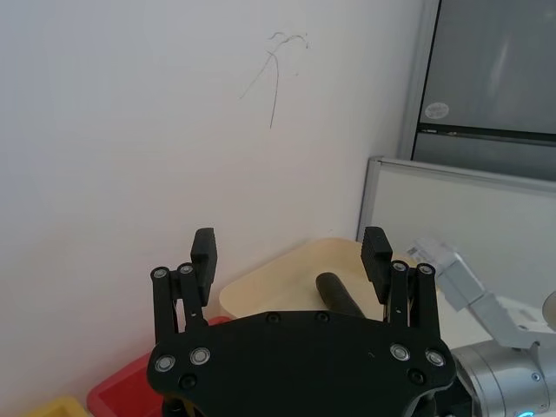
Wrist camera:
How far into the scene is the spot at pixel (x=164, y=145), counting from the camera? No need to be exact. Don't use digits.
Answer: thirty-nine centimetres
How far into the scene is the spot at pixel (x=281, y=182), counting from the camera? No need to be exact. Don't use digits.
Answer: sixty-one centimetres
How far into the scene is the spot at pixel (x=297, y=69), counting from the camera? No need to be exact. Don't use digits.
Answer: fifty-six centimetres
How far into the scene is the spot at pixel (x=58, y=402), counting from the camera? No need to be exact. Don't use digits.
Answer: thirty-one centimetres
How far into the scene is the spot at pixel (x=310, y=295), counting from the camera? No need to be exact. Don't use digits.
Answer: sixty-nine centimetres
How far into the scene is the spot at pixel (x=383, y=257), counting from the camera? No need to be exact. Don't use digits.
Answer: sixteen centimetres
How far back from the lens is the spot at pixel (x=327, y=234)? No need to be exact. Don't use digits.
Answer: eighty-two centimetres
